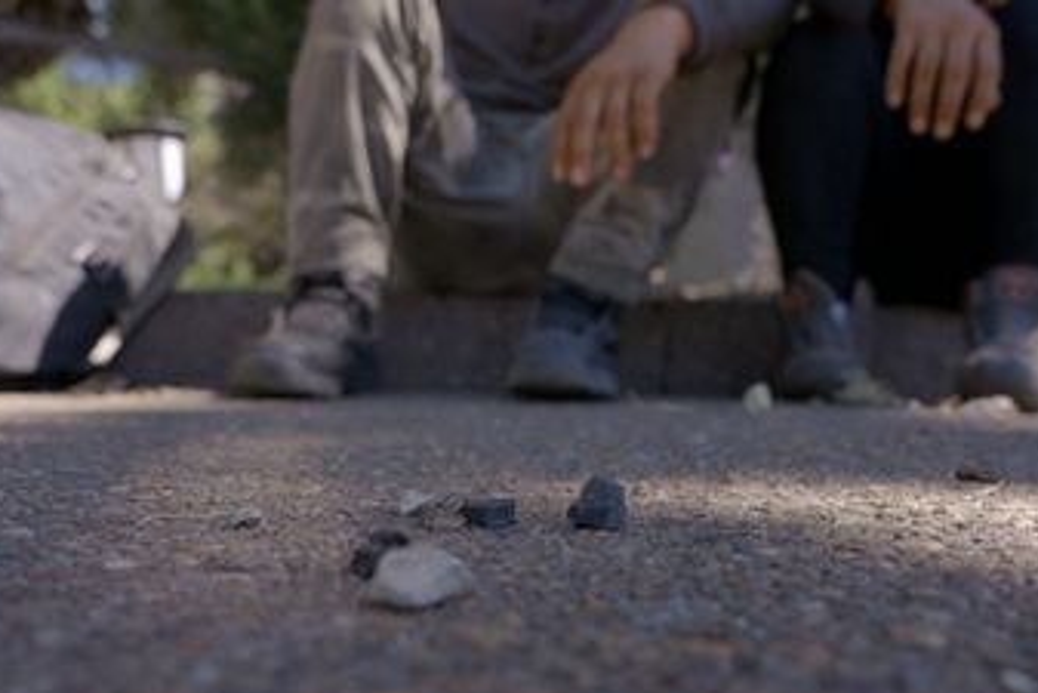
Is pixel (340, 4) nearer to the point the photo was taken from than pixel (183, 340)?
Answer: yes
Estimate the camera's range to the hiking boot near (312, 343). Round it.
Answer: 2.4 meters
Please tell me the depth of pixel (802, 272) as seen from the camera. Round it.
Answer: 2.5 meters
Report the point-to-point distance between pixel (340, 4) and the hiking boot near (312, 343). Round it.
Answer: 0.4 meters
